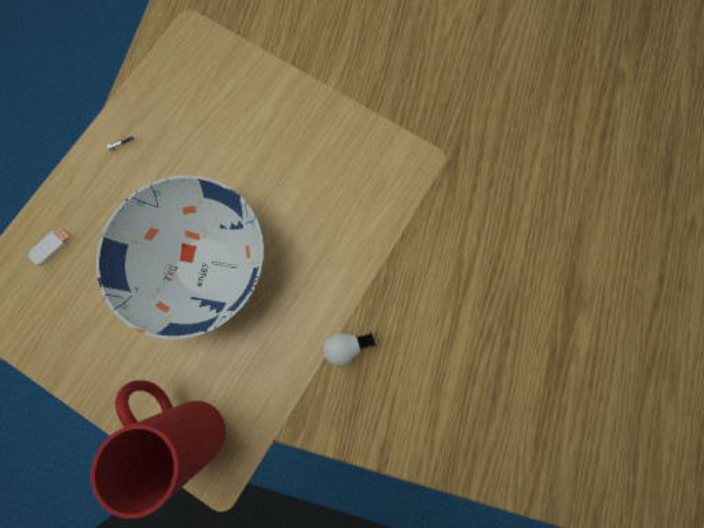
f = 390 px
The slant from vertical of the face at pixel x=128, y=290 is 34°.
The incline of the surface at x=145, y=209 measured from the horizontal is 58°.
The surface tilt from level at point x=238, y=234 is 49°.
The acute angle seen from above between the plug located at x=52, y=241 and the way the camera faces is 45°.
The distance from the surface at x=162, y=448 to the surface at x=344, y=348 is 21.1 centimeters.
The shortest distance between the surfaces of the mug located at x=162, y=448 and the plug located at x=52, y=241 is 19.1 centimeters.
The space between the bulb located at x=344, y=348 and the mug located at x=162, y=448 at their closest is 12.5 centimeters.
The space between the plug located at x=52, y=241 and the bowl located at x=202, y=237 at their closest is 9.3 centimeters.
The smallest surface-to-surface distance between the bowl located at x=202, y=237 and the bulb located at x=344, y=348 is 9.1 centimeters.
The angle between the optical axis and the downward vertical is 10°.
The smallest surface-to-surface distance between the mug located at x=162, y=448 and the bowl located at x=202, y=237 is 4.2 centimeters.
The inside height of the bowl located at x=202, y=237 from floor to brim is 6.2 centimeters.
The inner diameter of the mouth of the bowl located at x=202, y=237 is 15.5 centimeters.
